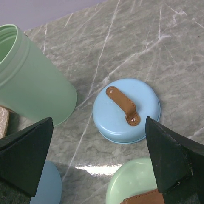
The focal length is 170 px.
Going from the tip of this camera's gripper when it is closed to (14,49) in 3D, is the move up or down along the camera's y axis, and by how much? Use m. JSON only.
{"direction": "up", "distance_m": 0.082}

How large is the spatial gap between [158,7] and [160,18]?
0.036m

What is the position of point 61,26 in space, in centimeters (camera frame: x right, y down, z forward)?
(-11.7, -21.7, 47.9)

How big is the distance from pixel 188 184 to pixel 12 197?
0.087 metres

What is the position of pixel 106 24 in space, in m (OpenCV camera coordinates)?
(0.012, -0.190, 0.406)

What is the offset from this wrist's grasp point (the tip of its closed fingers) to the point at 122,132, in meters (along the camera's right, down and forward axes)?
(0.033, 0.026, 0.093)

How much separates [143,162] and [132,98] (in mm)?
94

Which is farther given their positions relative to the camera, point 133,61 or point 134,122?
point 133,61

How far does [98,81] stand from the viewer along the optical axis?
332mm

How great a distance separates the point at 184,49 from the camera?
0.960 ft

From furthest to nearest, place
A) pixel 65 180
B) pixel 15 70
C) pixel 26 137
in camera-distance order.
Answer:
pixel 65 180, pixel 15 70, pixel 26 137

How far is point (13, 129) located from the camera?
1.177 ft

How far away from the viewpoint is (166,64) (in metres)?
0.293

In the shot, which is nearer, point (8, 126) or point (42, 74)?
point (42, 74)

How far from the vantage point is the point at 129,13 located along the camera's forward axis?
1.288 ft

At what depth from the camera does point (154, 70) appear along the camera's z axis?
29.6cm

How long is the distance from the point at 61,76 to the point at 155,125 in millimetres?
226

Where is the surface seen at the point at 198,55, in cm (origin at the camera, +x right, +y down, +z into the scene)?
(16.3, -7.9, 27.8)

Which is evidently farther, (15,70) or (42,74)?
(42,74)

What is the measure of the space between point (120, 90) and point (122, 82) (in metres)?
0.021

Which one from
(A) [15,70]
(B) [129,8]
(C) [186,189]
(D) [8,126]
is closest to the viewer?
(C) [186,189]

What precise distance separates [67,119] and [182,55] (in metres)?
0.237

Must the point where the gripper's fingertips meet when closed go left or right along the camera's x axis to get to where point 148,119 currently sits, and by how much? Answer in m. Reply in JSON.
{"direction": "right", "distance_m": 0.042}

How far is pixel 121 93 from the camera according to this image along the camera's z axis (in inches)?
10.20

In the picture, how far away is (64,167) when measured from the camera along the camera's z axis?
27.6 cm

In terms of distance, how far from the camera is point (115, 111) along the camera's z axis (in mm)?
260

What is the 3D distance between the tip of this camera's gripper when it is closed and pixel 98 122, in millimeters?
117
